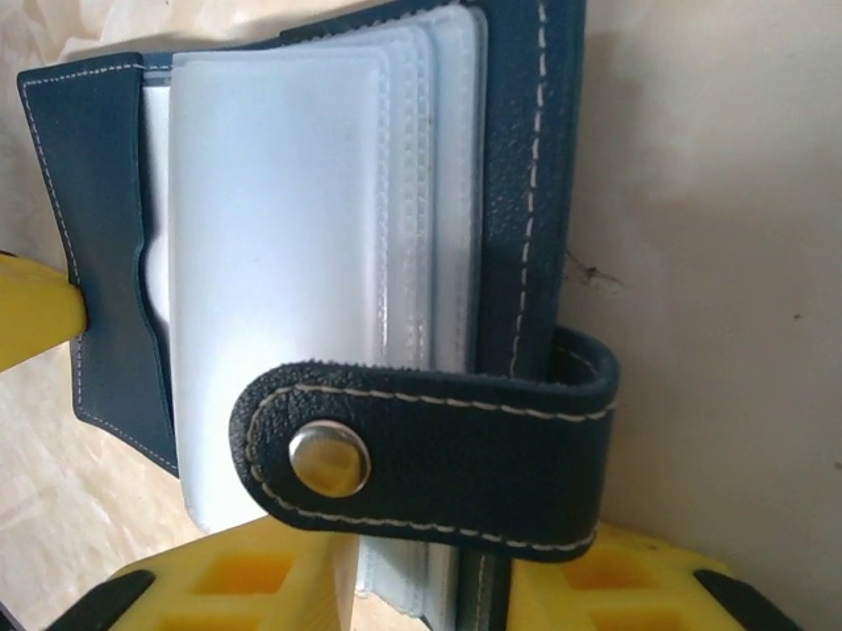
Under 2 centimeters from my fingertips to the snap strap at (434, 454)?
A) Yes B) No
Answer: B
